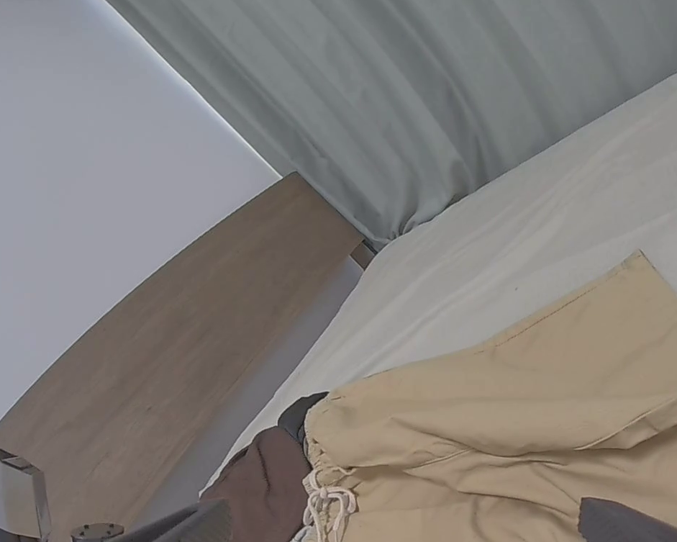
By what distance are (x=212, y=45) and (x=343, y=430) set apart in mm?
1485

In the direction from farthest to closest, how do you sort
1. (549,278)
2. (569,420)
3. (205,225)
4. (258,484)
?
(205,225)
(258,484)
(549,278)
(569,420)

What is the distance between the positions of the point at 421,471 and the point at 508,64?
106.2 centimetres

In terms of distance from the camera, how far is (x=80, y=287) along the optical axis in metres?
0.98

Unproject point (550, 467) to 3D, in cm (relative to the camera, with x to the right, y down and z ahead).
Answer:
(14.3, 13.4, 20.7)

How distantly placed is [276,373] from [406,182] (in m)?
0.77

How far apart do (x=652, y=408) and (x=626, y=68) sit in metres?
1.03

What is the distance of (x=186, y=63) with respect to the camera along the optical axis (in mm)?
1394

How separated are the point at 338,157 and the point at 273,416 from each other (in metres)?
0.95

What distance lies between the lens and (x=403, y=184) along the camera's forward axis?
1306 millimetres

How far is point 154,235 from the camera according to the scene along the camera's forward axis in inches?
46.08

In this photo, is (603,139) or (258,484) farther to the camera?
(603,139)

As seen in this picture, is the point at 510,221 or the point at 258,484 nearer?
the point at 258,484

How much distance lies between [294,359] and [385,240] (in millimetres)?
595

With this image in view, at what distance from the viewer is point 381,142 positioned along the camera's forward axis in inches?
49.47

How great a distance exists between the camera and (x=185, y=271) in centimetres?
110.7

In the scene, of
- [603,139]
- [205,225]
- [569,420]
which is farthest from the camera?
[205,225]

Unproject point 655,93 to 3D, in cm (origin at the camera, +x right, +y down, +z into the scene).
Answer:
(72.6, -45.4, 65.6)

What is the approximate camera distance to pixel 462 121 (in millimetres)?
1100

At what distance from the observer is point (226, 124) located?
1505 mm

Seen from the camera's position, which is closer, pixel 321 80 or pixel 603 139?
pixel 603 139

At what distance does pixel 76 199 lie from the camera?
1.08 meters

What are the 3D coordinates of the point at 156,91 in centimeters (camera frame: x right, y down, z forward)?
(-74.0, -71.9, 139.7)
